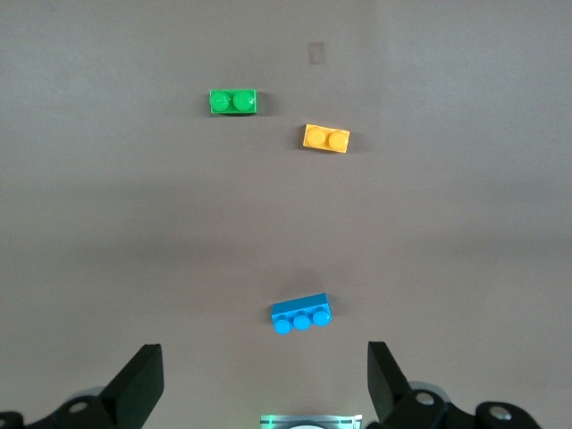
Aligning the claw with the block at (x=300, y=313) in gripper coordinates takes 29 mm to the right and 124 mm down.
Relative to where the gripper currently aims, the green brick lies 72 mm to the left and 191 mm up.
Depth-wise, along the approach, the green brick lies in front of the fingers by 317 mm.
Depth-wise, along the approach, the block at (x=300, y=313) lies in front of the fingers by 381 mm.
